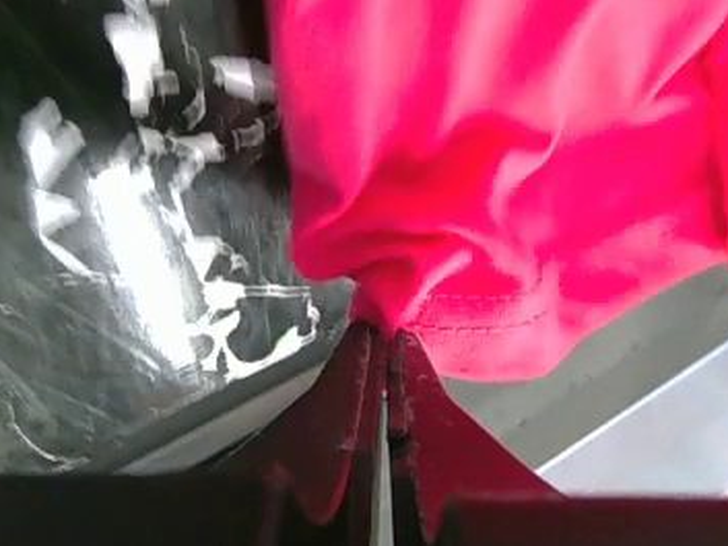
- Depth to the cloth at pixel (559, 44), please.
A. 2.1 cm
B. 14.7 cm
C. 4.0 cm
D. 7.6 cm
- B
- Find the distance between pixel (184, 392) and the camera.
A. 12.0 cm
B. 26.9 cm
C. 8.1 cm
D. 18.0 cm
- D
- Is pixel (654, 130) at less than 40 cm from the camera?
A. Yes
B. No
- A
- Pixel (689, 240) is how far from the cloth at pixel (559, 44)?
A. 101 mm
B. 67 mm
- B
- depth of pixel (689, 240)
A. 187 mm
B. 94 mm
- A
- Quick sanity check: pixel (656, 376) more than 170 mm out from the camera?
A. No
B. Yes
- B
